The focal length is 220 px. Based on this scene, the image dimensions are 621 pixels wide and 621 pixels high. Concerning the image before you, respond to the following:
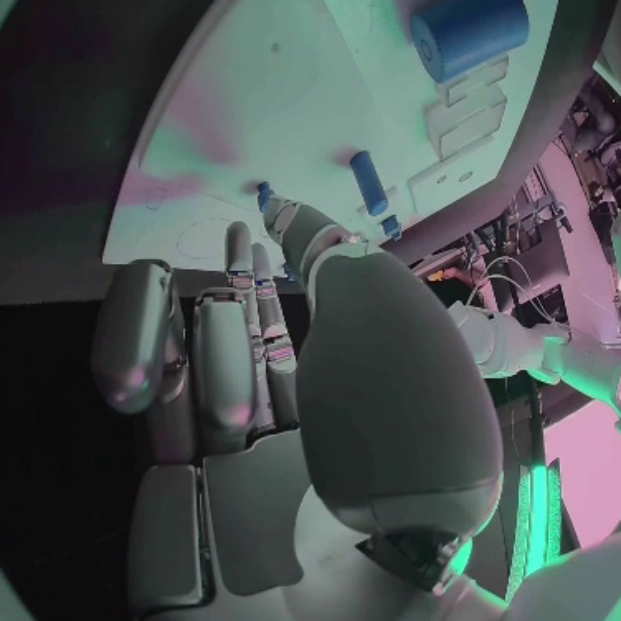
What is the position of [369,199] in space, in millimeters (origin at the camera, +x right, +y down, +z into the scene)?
(40, -62, 142)

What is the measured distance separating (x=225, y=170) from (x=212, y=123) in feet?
0.12

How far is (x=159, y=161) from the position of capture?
4.02 inches

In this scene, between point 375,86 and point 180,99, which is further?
point 375,86

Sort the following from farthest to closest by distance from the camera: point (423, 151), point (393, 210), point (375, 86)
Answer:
1. point (393, 210)
2. point (423, 151)
3. point (375, 86)

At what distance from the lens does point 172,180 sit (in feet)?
0.39

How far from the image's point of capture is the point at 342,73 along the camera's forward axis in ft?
0.31

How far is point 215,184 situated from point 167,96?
0.220ft

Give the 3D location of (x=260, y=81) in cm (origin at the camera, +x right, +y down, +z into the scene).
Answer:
(-2.6, -9.3, 8.8)

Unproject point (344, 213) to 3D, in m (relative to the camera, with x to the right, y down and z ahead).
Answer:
(0.039, -0.088, 0.242)

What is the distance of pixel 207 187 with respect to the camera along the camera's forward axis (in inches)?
5.46

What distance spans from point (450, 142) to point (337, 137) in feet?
0.32

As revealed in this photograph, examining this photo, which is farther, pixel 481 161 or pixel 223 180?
pixel 481 161

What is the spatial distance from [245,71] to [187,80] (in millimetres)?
28

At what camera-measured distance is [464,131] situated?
0.13m

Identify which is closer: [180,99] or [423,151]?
[180,99]

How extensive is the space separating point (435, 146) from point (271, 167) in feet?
0.46

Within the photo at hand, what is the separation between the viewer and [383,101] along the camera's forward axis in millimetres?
118

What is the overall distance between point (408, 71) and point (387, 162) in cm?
8.2

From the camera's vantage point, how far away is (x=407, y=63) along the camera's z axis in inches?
3.68

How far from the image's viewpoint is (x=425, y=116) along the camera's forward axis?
13.6cm

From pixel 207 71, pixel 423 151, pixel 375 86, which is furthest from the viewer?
pixel 423 151

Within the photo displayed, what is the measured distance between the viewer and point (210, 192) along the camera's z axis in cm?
14.4
